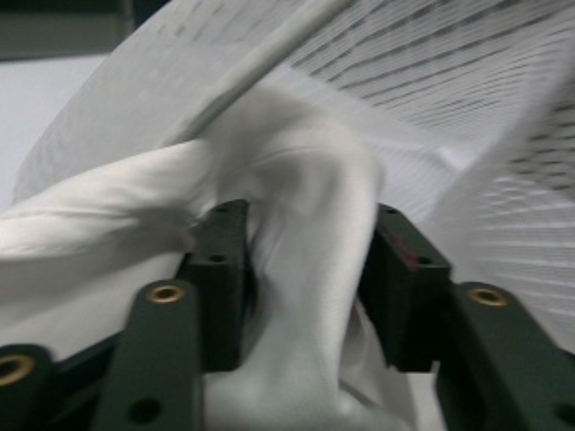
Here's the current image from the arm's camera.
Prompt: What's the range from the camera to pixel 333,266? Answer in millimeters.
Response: 79

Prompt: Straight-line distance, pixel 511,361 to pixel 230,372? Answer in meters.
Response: 0.046

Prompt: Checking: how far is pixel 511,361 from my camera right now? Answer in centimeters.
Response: 5.6

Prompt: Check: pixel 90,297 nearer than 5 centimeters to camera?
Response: Nope

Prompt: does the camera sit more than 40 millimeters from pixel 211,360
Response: Yep

